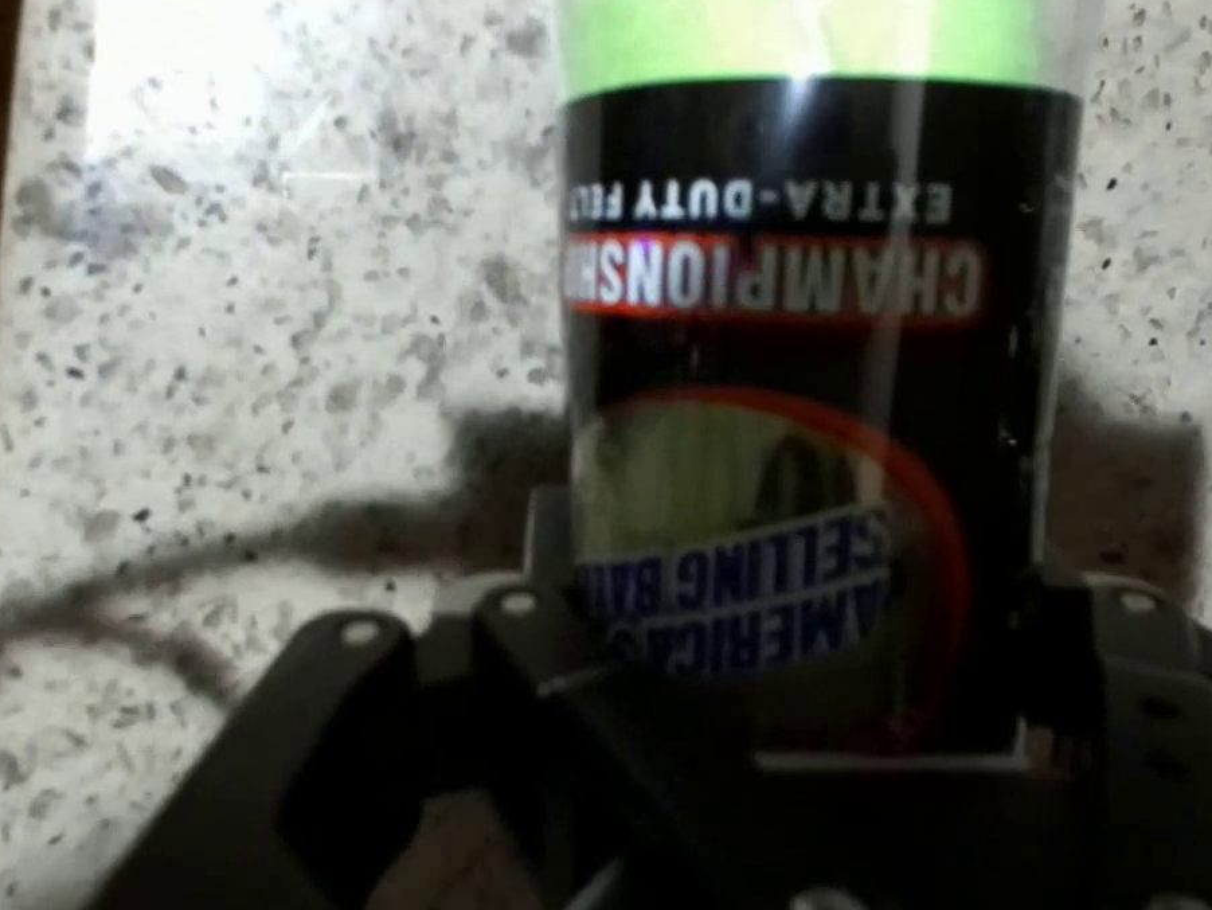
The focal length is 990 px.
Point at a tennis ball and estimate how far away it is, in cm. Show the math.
Pixel: (685, 11)
Endpoints: (560, 21), (1034, 6)
Apparent size = √((1034 - 560)² + (21 - 6)²) = 474 px
Real size ≈ 5.7 cm
Distance = focal length · real size / apparent size = 990 · 5.7 / 474 = 11.9 cm
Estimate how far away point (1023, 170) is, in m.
0.116
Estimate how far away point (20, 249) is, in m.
0.164
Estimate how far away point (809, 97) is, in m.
0.111
